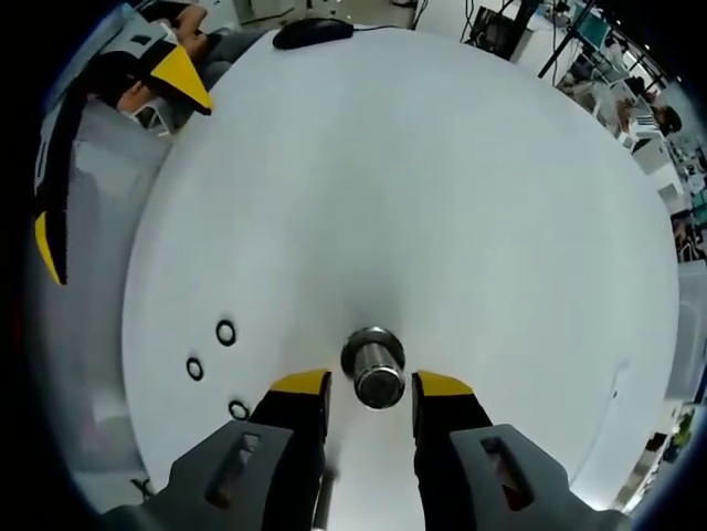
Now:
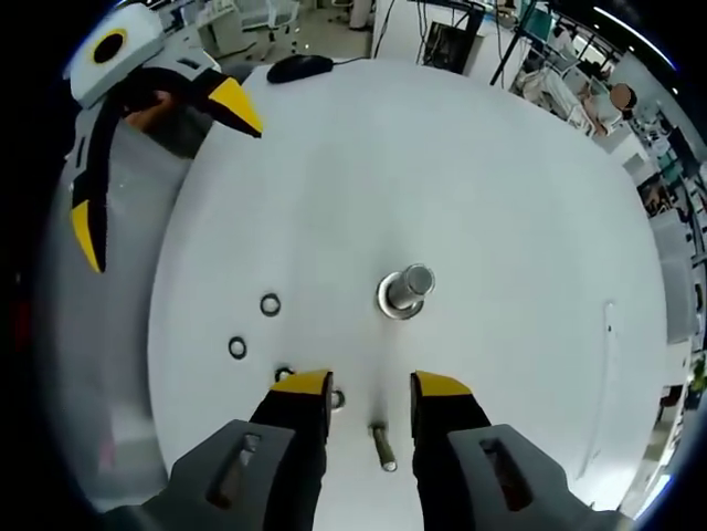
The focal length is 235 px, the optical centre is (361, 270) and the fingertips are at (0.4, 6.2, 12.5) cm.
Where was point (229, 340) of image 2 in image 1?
[186, 359]
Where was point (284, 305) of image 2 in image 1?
[242, 333]
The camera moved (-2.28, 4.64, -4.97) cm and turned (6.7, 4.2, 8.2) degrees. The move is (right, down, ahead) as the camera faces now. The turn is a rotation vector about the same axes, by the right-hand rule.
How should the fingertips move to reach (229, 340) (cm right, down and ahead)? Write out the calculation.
Same point in image 1: (186, 359)
Lens distortion: too large to triangulate
Depth by eye ≈ 16.8 cm
Right of the camera ≈ -11.1 cm
Down from the camera ≈ 5.8 cm
Offset = (right, down, depth) − fingertips = (-11.1, 5.8, 16.8) − (0.4, 6.2, 12.5) = (-11.5, -0.4, 4.3) cm
Between the fingers? no
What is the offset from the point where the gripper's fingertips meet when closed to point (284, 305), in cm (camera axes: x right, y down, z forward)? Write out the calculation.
Same point in image 1: (242, 333)
Lens distortion: too large to triangulate
Depth by eye ≈ 17.9 cm
Right of the camera ≈ -6.2 cm
Down from the camera ≈ 2.8 cm
Offset = (right, down, depth) − fingertips = (-6.2, 2.8, 17.9) − (0.4, 6.2, 12.5) = (-6.6, -3.4, 5.4) cm
Between the fingers? no
